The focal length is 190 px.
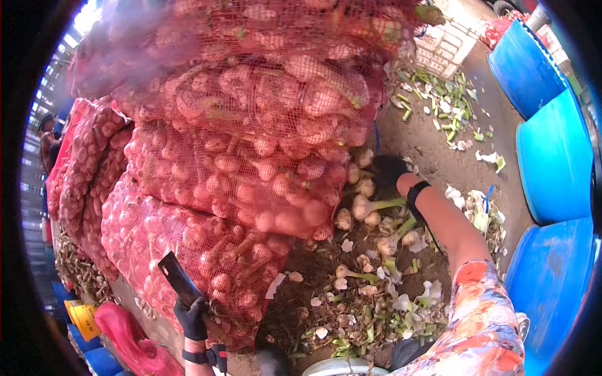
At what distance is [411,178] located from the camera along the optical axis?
44.7 cm

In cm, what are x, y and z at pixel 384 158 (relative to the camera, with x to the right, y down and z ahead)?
(19.7, -9.0, 50.9)

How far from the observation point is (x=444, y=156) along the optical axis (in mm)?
512

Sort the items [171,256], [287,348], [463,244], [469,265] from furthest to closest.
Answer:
[287,348]
[171,256]
[463,244]
[469,265]

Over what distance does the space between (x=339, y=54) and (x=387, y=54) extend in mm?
152

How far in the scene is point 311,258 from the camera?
1.580ft

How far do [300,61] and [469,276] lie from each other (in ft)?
1.20

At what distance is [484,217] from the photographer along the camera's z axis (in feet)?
1.32

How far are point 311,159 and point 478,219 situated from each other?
514 mm

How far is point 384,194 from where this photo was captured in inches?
19.54

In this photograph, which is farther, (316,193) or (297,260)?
(297,260)

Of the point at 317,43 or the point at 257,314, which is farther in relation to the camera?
the point at 257,314

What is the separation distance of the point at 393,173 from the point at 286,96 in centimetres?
39.6

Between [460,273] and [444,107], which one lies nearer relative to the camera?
[460,273]

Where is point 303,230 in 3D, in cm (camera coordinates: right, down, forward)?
(-2.4, 8.9, 42.7)

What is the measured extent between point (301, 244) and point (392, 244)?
0.23m

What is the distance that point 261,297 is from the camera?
14.87 inches

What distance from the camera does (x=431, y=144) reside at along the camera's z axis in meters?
0.52

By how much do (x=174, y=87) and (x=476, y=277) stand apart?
537mm

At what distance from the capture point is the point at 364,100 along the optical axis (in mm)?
233

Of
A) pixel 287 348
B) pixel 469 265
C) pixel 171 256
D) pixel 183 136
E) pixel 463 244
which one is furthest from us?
pixel 287 348

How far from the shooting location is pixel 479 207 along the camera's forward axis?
423 millimetres

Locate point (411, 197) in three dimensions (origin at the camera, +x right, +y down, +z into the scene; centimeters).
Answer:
(20.3, 1.4, 36.6)
